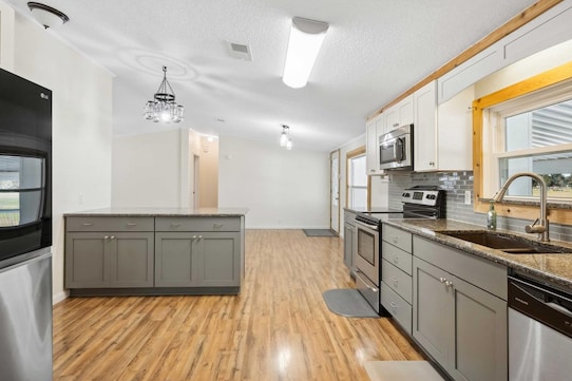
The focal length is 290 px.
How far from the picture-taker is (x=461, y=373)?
151cm

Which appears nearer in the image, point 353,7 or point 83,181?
point 353,7

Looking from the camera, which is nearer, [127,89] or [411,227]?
[411,227]

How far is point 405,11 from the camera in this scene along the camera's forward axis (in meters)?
1.75

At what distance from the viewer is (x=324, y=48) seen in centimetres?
235

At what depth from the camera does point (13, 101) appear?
1.34 metres

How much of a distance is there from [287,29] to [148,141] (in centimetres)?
565

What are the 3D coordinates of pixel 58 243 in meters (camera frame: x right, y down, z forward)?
(-2.32, 0.54, 2.94)

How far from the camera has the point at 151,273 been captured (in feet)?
9.98

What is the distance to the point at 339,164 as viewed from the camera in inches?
279

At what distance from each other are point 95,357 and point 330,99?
3.39m

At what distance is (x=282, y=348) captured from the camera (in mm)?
2087

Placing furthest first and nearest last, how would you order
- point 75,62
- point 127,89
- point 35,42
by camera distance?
point 127,89 > point 75,62 > point 35,42

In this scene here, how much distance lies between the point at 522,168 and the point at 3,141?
309 centimetres

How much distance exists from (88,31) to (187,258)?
7.73ft

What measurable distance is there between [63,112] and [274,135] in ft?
14.3

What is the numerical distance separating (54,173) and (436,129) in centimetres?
359

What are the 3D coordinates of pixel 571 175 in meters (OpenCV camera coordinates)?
(1.70, -0.09, 1.69)

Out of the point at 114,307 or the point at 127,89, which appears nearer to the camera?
the point at 114,307

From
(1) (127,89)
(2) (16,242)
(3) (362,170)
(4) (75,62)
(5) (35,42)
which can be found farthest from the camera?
(3) (362,170)

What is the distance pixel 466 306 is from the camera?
58.0 inches

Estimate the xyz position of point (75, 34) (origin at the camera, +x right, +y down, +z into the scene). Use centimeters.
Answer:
(-200, -149, 273)

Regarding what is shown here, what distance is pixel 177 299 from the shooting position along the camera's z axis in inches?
119
